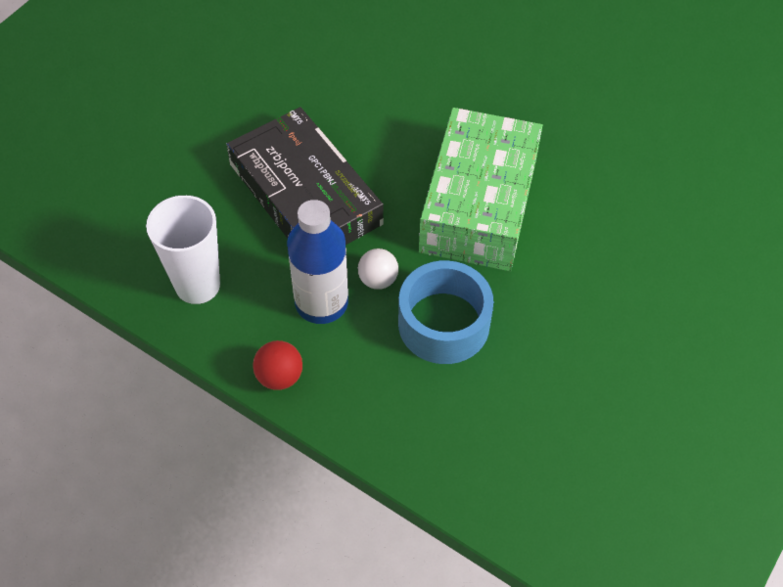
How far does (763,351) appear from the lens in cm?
111.5

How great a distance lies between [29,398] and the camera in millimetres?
2033

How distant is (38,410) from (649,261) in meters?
1.291

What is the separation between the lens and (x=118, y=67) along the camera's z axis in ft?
4.337

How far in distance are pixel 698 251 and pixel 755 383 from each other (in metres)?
0.165

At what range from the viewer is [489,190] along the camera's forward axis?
1.145 meters

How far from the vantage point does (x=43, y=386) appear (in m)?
2.046

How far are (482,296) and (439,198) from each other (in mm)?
119

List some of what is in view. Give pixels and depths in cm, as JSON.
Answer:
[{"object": "cup", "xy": [182, 232], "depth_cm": 111.3}, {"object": "ball", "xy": [378, 268], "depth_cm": 111.9}]

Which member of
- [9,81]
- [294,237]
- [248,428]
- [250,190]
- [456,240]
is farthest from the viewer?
[248,428]

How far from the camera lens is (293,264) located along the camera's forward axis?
41.53 inches

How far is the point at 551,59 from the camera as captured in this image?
133.5 cm

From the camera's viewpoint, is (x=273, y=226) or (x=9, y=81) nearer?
(x=273, y=226)

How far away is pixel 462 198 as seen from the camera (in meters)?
1.139

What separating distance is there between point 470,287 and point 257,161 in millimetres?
279

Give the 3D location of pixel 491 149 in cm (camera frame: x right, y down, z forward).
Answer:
(10.9, -15.7, 117.5)

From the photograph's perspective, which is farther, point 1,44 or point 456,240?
point 1,44

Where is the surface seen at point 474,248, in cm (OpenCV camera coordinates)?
(8.8, -4.7, 114.6)
